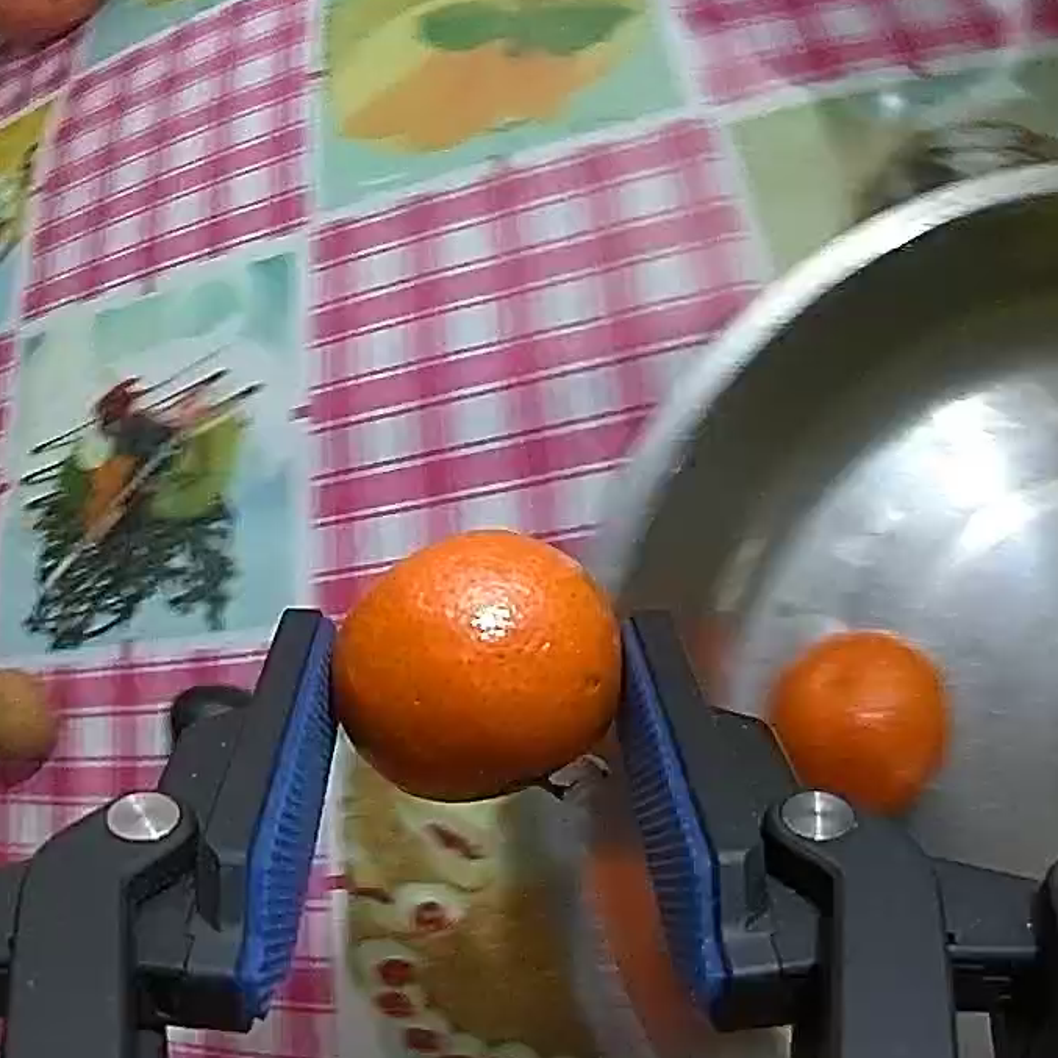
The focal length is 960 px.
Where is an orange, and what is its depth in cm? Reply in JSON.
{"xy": [474, 668], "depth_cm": 10.3}
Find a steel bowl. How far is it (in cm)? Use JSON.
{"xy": [908, 441], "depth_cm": 20.0}
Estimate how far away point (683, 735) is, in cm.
8.8
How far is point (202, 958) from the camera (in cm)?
6.3
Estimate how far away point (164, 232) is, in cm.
31.4
